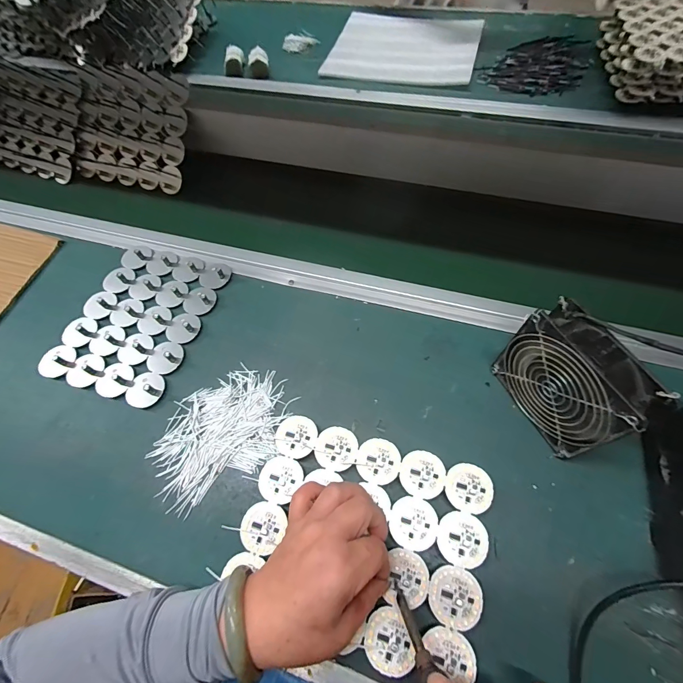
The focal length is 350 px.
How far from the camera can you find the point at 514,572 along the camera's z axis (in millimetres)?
320

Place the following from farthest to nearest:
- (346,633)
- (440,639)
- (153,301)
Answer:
(153,301)
(440,639)
(346,633)

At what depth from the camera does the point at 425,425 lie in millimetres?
388

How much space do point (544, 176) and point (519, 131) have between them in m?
0.210

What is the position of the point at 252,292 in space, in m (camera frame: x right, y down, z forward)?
(-0.124, -0.068, 0.488)

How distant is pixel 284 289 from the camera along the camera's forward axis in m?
0.492

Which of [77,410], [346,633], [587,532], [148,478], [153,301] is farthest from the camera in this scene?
[153,301]

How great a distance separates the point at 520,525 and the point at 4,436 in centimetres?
58.7

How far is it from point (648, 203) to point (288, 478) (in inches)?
23.32

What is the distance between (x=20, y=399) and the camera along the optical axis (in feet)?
1.444

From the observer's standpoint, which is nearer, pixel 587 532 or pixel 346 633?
pixel 346 633

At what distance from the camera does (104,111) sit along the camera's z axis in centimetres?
61.4

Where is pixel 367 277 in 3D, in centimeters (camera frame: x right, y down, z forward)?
(3.5, -8.8, 47.7)

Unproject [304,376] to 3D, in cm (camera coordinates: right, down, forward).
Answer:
(-4.5, 4.3, 42.6)

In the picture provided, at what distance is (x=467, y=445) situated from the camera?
0.374 metres

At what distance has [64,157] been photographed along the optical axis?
2.089 feet

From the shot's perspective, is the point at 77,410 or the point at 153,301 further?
the point at 153,301

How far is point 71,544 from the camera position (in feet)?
1.173

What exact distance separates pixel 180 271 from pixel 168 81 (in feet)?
1.120

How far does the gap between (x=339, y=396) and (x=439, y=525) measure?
16.6 centimetres

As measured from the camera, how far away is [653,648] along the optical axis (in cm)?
28.7

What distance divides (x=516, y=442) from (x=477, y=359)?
0.100 meters
